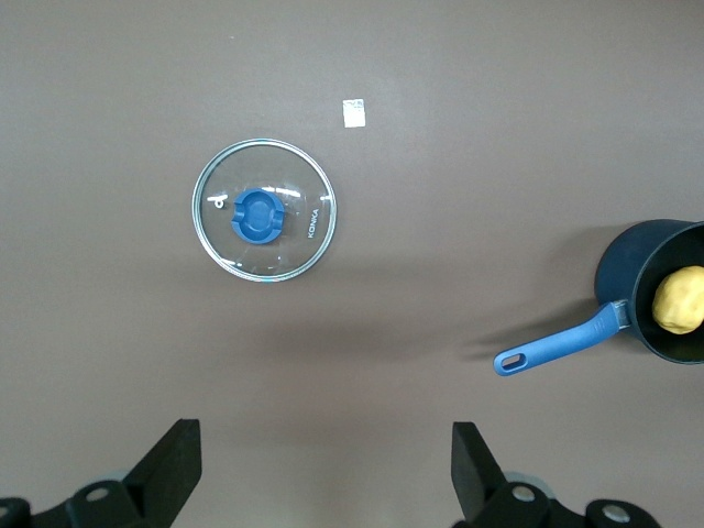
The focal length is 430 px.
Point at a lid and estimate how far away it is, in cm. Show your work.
Position in the image: (264, 210)
Edges: (213, 159), (315, 261)
Size in the image = sqrt((315 - 213)^2 + (261 - 159)^2) = 144 px
Actual size ≈ 16.9 cm
Distance from the camera = focal length * actual size / size in the image = 430 * 16.9 / 144 = 50.5 cm
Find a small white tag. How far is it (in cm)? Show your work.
Position in the image: (354, 111)
Edges: (353, 99), (355, 126)
Size in the image = sqrt((355 - 353)^2 + (126 - 99)^2) = 27 px
Actual size ≈ 3.1 cm
Distance from the camera = focal length * actual size / size in the image = 430 * 3.1 / 27 = 49.4 cm
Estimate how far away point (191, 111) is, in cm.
49.0
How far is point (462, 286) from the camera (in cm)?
55.0
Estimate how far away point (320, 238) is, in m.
0.524
